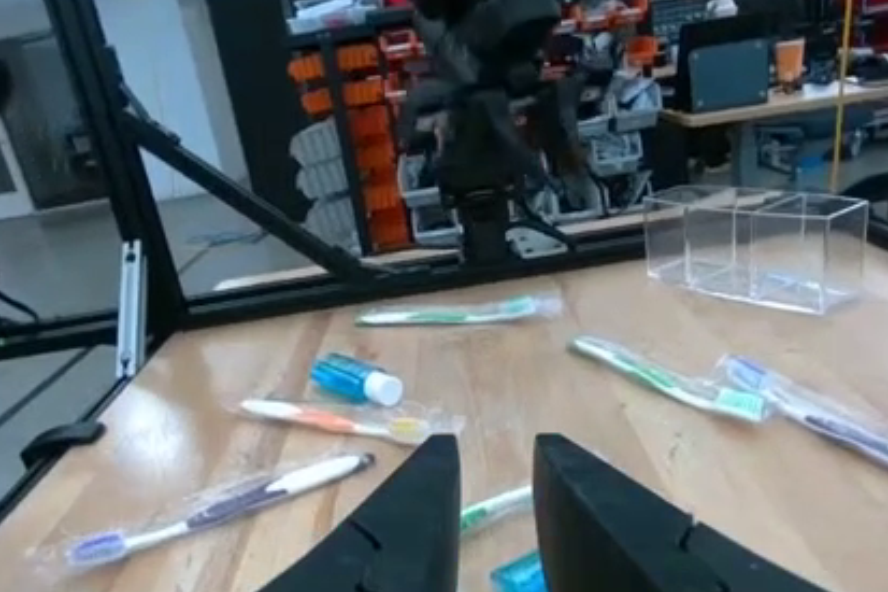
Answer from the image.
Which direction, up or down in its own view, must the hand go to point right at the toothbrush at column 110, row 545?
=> Down
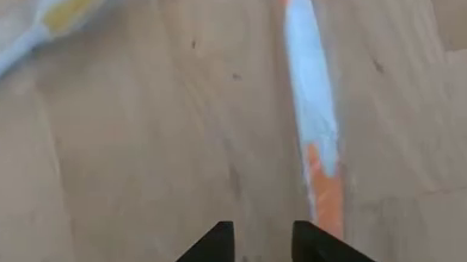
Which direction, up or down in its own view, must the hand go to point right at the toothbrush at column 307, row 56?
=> Up
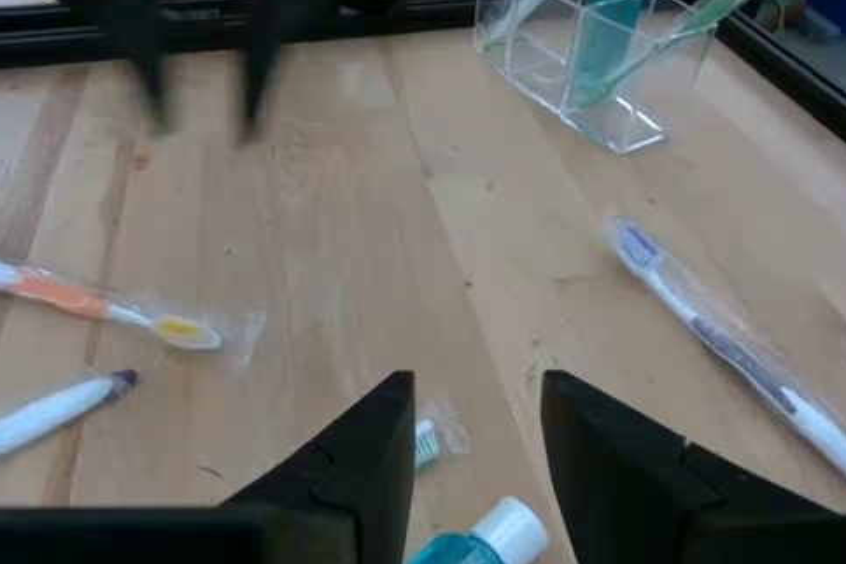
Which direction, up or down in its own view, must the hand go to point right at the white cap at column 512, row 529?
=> Down
